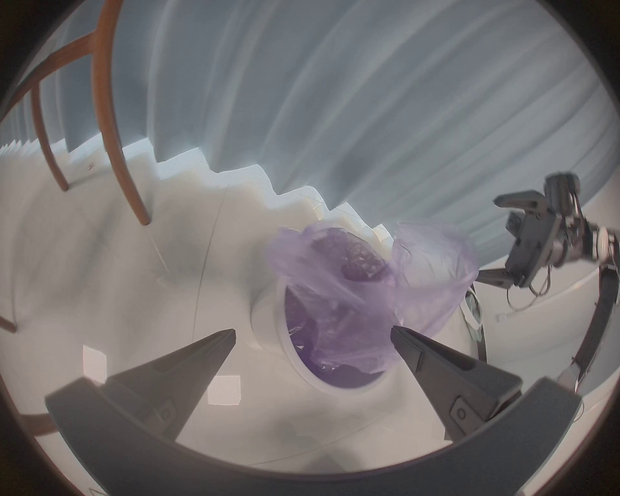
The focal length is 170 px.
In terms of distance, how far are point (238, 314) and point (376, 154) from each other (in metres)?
0.530

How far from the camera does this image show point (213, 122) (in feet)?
0.900

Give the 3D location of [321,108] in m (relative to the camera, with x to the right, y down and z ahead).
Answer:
(0.023, -0.281, 0.272)

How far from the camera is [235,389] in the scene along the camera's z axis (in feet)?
0.868

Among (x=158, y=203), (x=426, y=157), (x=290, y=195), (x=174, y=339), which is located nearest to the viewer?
(x=174, y=339)

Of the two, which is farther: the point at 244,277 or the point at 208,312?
the point at 244,277

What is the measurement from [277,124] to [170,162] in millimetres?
346

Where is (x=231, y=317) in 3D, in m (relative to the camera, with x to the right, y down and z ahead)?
(-0.173, 0.153, 0.331)

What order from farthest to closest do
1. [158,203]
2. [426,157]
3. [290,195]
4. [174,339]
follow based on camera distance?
[290,195], [426,157], [158,203], [174,339]

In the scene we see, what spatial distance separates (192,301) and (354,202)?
2.045 feet

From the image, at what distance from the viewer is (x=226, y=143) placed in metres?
0.341

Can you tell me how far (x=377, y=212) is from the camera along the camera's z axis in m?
0.621

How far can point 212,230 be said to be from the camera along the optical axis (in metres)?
0.387

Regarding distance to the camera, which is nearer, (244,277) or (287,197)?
(244,277)

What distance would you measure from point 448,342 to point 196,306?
50.22 inches

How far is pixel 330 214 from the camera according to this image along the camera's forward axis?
679 millimetres

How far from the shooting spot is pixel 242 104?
26.4cm

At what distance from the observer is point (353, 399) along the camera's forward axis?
384 mm

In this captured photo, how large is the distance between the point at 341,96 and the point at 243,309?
489 millimetres

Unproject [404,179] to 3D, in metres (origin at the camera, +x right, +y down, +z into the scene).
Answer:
(0.321, -0.236, 0.497)

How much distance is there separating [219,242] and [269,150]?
0.902 ft

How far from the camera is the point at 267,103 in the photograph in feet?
0.992
